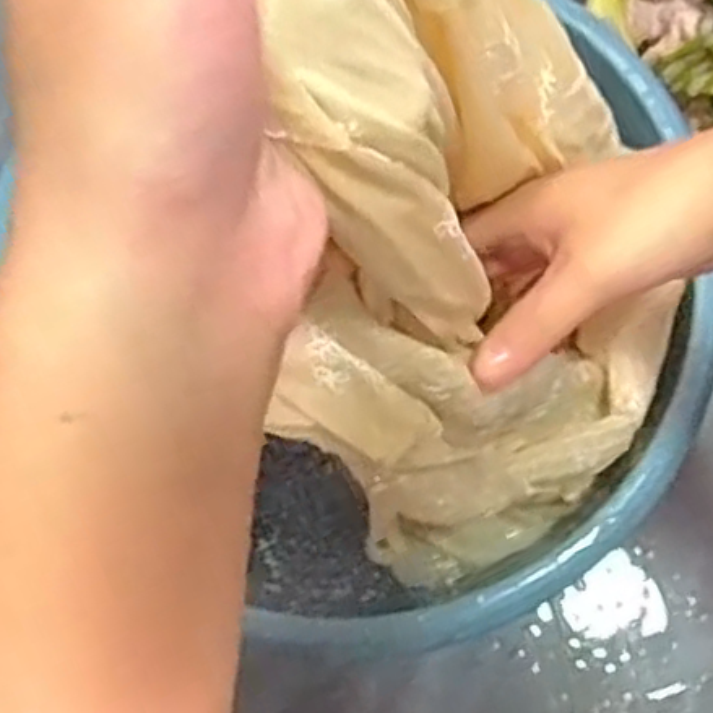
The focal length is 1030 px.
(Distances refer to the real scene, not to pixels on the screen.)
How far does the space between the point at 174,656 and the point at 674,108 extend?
0.558 meters

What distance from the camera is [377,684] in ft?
2.434

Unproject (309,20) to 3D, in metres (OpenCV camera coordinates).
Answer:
(-0.008, -0.065, 0.199)

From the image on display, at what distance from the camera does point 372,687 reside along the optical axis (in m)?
0.742

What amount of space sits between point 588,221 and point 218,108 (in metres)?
0.212

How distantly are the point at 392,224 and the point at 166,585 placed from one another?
0.331ft

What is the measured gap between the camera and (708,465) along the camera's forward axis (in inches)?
29.91

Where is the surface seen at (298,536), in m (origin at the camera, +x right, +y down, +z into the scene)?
(-0.035, 0.115, 0.658)

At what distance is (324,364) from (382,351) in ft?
0.066

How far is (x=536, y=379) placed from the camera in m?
0.446

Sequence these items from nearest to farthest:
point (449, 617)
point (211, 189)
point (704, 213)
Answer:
point (211, 189), point (704, 213), point (449, 617)

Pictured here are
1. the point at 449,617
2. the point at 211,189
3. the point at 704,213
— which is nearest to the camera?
the point at 211,189

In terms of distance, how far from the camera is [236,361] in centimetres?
20.3

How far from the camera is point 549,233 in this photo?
370 millimetres

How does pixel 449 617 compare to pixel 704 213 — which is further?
pixel 449 617

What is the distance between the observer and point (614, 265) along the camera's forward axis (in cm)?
35.1

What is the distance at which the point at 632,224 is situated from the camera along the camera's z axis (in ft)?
1.139

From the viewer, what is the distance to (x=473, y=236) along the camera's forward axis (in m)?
0.392

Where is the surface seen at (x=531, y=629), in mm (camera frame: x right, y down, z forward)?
(129, 198, 737)

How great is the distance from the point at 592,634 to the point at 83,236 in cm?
65.0
